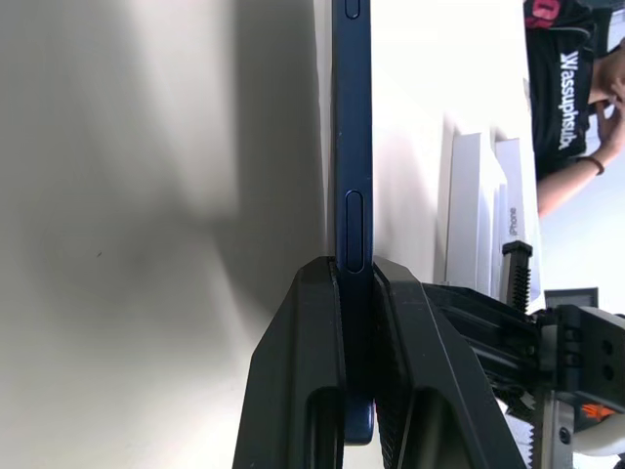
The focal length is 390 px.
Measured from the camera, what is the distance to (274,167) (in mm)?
126

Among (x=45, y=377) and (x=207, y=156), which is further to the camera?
(x=207, y=156)

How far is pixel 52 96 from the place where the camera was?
0.08m

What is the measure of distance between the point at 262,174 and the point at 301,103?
0.03 m

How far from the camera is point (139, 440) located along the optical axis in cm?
8.9

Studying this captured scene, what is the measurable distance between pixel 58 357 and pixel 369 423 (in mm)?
65

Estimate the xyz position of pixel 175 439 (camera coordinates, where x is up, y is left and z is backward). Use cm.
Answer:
(-5.1, 3.5, -9.6)

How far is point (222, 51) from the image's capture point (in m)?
0.11

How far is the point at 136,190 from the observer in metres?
0.09

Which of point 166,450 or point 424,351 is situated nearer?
point 424,351

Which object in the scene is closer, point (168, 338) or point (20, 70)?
point (20, 70)

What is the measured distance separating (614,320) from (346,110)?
0.15 metres

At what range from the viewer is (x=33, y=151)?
2.91 inches

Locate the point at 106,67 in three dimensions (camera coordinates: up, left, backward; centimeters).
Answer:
(3.8, 4.6, -8.5)

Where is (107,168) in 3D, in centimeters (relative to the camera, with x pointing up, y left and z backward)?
(1.5, 4.6, -8.5)

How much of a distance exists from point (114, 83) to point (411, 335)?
0.08m

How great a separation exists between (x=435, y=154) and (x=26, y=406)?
0.24 metres

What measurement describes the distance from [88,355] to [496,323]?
150mm

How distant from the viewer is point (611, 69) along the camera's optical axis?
2.947 feet

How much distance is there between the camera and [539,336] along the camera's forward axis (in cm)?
16.5

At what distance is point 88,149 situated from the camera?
0.268 ft
